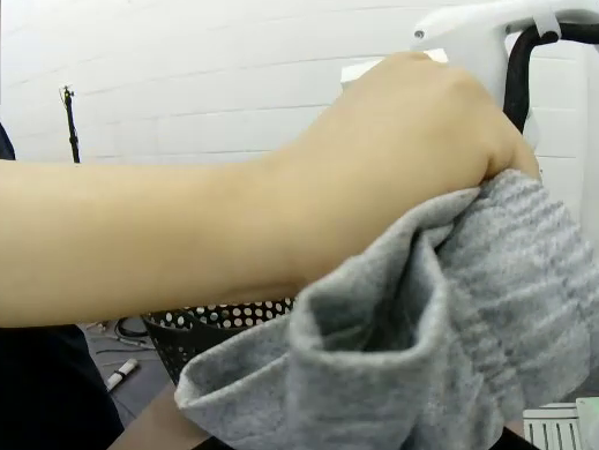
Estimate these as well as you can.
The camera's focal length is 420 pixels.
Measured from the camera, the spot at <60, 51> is 2.1 m away.
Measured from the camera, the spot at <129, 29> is 1.9 m away.
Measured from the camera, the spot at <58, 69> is 2.1 m away.
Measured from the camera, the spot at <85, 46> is 2.0 m away.
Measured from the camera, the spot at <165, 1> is 1.8 m away.
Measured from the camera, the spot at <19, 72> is 2.3 m away.
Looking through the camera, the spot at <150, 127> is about 2.1 m away.
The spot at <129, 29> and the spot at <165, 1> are 0.3 m apart.
